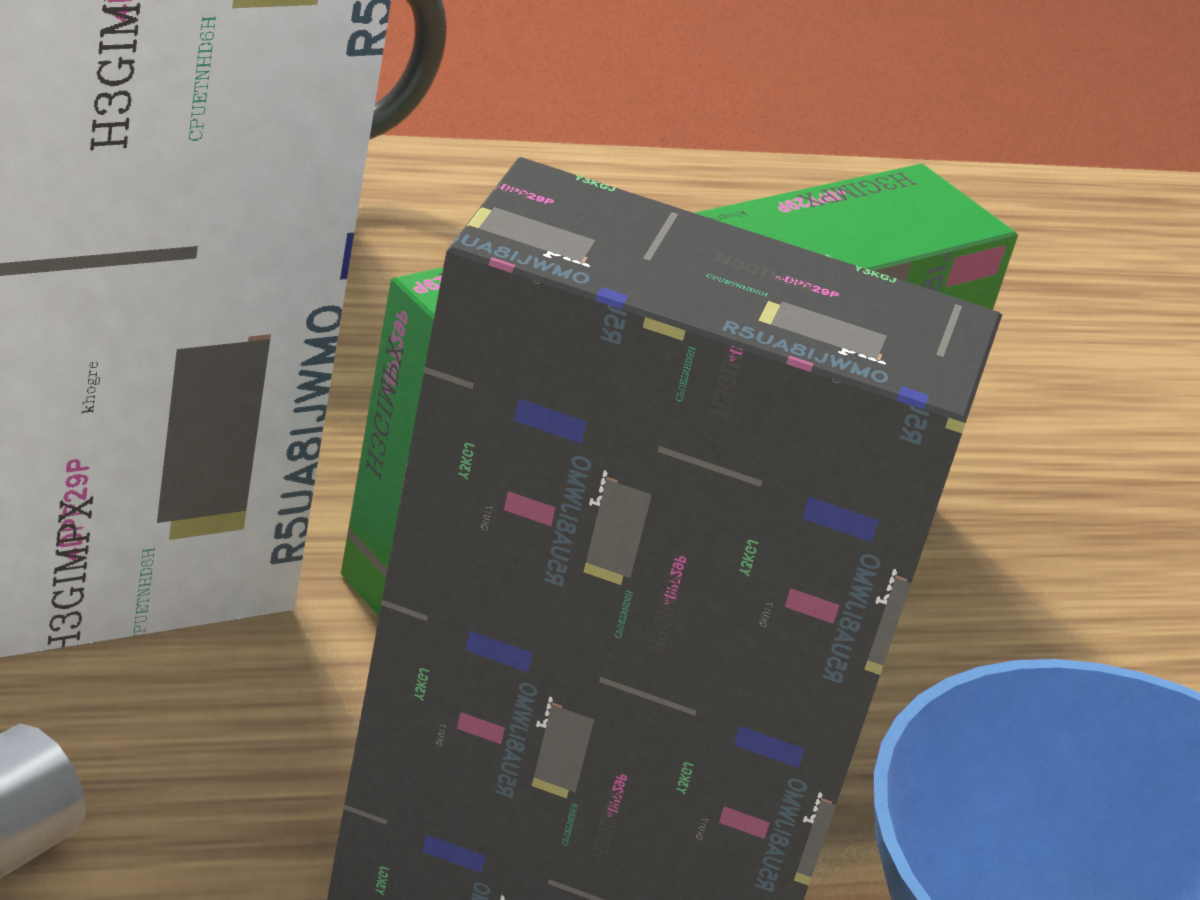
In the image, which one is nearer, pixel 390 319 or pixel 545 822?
pixel 545 822

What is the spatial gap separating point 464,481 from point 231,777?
0.466 feet

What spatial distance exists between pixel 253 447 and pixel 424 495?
0.418 feet

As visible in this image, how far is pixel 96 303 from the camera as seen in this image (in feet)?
1.76

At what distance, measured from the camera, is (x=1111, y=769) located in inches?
23.51

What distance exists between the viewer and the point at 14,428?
54.7cm

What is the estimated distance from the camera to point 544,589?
18.41 inches

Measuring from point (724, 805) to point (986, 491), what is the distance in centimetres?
26.4

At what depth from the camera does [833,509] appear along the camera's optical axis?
1.442 feet

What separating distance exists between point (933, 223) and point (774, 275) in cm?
21.7

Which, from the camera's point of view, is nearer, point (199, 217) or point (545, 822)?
point (545, 822)

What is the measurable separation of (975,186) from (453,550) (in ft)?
1.50

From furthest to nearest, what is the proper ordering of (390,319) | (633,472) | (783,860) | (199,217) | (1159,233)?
(1159,233) → (390,319) → (199,217) → (783,860) → (633,472)

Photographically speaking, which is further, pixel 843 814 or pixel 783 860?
pixel 843 814

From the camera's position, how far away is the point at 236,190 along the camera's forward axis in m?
0.54

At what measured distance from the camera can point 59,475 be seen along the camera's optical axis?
0.56 meters

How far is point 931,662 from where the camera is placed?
0.65 meters

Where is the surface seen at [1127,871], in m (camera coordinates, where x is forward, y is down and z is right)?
(0.593, 0.101, 0.126)

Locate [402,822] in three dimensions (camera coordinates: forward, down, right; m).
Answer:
(0.510, 0.076, -0.041)

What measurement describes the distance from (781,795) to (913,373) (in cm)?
9.4

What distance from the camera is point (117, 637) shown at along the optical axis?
59.9 cm

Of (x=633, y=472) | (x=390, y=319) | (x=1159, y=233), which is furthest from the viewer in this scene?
(x=1159, y=233)

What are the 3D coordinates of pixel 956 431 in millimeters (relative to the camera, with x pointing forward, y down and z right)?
(424, -3, 61)
